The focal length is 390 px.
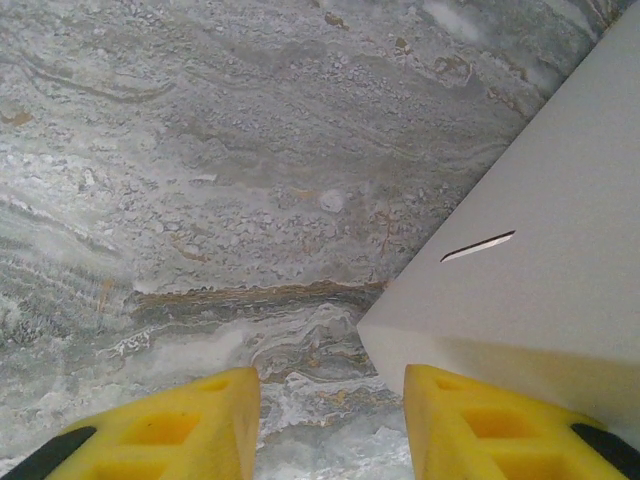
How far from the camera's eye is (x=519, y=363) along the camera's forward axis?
0.081 metres

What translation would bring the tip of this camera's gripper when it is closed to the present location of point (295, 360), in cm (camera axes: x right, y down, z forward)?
(-1.4, 1.5, 7.0)

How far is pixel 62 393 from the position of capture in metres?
0.137

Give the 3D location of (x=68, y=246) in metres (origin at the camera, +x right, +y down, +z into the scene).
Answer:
(-0.093, 0.002, 0.141)

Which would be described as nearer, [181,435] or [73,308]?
[181,435]

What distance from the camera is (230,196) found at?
15.9cm

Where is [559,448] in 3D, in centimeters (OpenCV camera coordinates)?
(3.4, 3.1, 5.7)

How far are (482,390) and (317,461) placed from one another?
0.374ft

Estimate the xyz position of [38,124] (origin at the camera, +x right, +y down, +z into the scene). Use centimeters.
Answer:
(-10.3, -4.2, 14.0)

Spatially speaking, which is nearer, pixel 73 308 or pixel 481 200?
pixel 73 308

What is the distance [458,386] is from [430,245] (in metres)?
0.105

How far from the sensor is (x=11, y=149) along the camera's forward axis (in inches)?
5.39

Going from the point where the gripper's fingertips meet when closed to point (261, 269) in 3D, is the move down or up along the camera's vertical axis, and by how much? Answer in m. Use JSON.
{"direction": "up", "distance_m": 0.023}

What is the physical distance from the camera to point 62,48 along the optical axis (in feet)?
0.471

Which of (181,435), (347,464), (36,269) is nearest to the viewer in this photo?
(181,435)

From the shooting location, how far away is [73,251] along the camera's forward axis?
14.1cm

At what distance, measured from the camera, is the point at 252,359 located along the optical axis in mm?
158

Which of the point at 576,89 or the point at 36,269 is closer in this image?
the point at 36,269

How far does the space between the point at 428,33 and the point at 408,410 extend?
0.177 meters

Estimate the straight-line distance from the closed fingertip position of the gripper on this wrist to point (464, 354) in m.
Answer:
0.035

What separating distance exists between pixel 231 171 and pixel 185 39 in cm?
5.6

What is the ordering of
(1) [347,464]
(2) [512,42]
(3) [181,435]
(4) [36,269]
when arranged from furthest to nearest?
(2) [512,42]
(1) [347,464]
(4) [36,269]
(3) [181,435]

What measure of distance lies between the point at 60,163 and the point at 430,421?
0.487 feet

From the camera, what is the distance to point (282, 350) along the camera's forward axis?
162mm

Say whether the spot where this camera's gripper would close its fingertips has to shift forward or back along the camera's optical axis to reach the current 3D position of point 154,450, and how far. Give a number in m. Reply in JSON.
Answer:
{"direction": "back", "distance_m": 0.034}

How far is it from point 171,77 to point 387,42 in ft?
0.327

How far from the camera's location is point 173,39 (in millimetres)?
155
